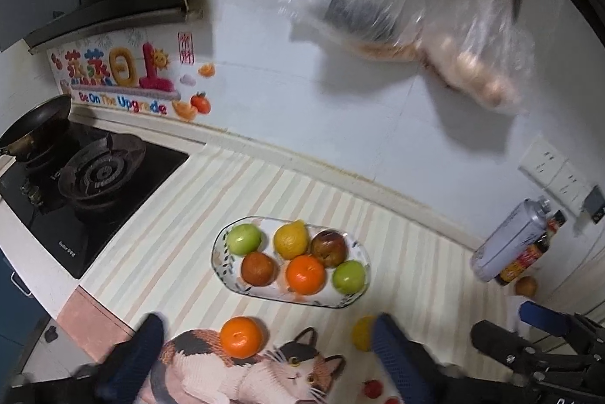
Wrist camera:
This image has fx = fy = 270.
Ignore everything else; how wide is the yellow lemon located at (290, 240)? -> Around 0.060 m
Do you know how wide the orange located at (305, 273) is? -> Around 0.064 m
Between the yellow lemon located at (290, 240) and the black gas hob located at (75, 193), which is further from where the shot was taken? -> The black gas hob
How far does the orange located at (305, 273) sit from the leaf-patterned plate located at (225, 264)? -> Around 0.140 m
